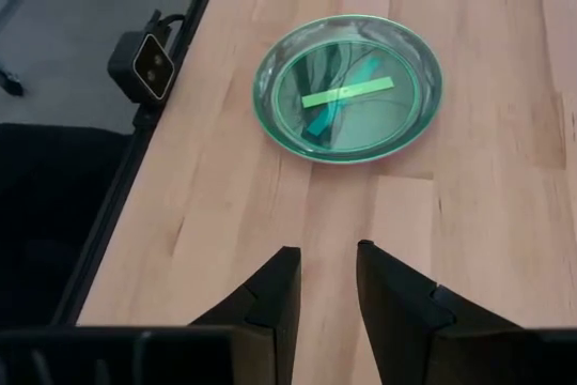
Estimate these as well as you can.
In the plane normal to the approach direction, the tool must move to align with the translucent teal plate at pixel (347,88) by 30 mm right and 36 mm up.
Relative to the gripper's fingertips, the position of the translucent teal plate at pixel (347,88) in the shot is higher.
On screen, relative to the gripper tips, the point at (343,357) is lower.
